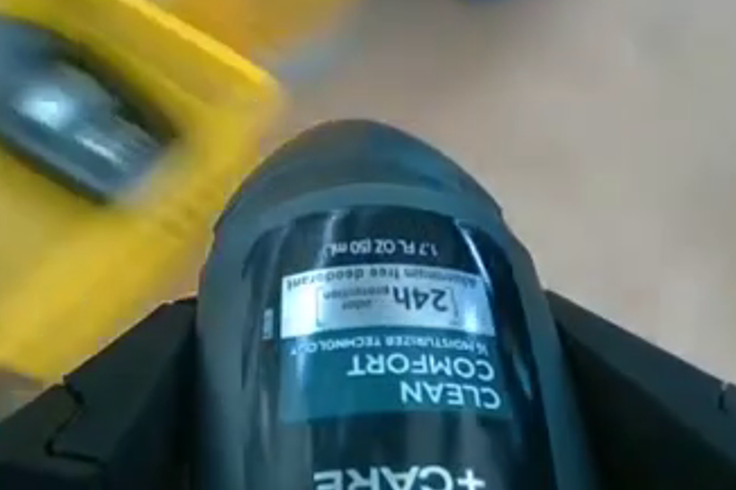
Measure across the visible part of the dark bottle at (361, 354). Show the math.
True size: about 4.2 cm
Opposite edges: (202, 354), (563, 354)
Size in the image = 563 - 202 = 361 px
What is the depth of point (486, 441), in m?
0.069
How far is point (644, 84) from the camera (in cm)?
26.3
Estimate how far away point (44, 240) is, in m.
0.250
